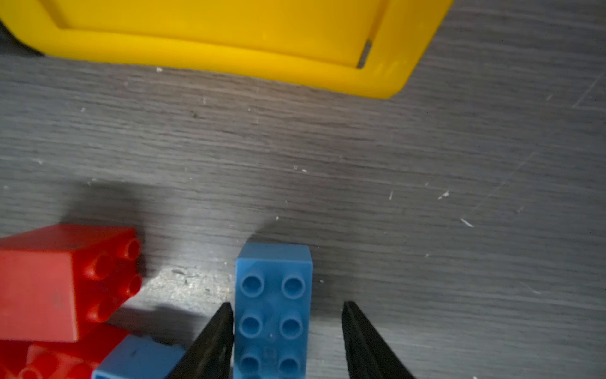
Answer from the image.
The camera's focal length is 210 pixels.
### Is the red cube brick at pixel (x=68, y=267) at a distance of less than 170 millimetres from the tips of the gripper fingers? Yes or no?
yes

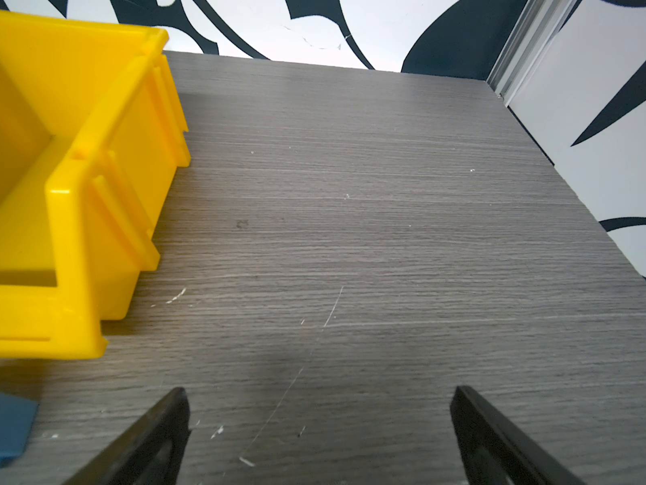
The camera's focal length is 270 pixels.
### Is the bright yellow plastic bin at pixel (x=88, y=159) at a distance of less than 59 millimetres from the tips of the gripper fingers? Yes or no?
no

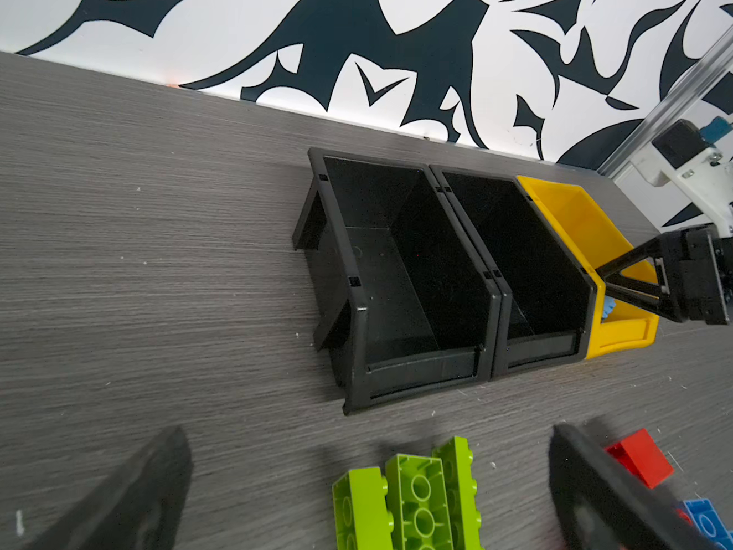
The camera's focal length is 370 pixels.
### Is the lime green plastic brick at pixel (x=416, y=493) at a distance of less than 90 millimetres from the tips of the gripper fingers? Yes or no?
no

